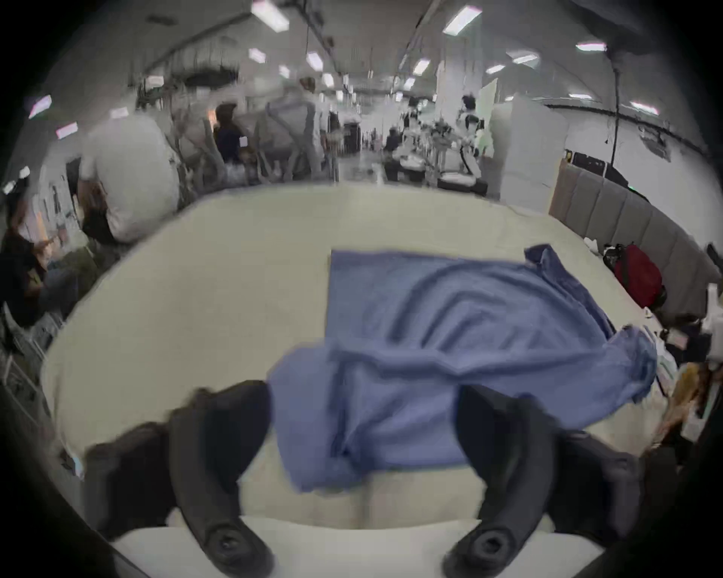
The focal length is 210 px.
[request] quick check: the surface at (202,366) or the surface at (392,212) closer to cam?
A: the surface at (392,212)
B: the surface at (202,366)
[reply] B
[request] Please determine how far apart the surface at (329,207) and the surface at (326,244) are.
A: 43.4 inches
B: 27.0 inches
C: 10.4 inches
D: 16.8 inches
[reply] C
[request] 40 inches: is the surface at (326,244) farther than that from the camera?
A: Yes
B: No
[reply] B
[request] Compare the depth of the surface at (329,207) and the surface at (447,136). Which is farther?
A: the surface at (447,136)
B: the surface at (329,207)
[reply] A
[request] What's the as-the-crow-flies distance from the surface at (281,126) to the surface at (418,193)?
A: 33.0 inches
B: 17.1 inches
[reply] A
